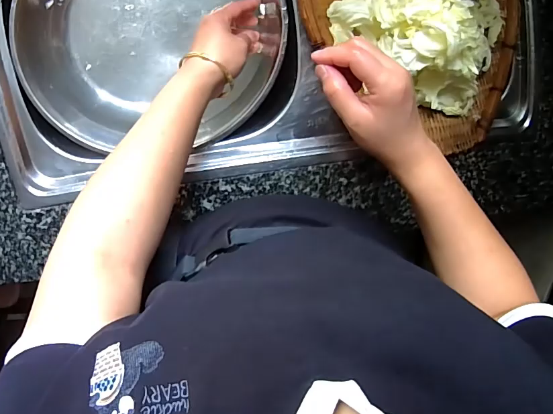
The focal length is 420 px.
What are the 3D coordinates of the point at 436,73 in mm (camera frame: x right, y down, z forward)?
(190, -151, 436)

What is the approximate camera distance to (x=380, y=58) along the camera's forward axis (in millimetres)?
309

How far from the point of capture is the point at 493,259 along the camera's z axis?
34.4 centimetres

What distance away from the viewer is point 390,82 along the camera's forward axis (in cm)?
30.0

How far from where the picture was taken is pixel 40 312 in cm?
25.3

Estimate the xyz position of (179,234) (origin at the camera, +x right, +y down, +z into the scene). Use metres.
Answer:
(-0.101, 0.028, 0.424)

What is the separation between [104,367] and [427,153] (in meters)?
0.296

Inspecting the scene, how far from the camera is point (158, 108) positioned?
0.355 meters

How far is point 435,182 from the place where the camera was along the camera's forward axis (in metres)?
0.337

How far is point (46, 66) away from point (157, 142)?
243 millimetres

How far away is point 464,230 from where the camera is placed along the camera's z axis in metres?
0.343

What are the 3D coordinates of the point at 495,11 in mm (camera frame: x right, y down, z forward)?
(290, -241, 429)

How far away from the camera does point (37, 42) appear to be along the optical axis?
42.5 cm

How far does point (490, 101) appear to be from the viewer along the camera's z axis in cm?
47.0
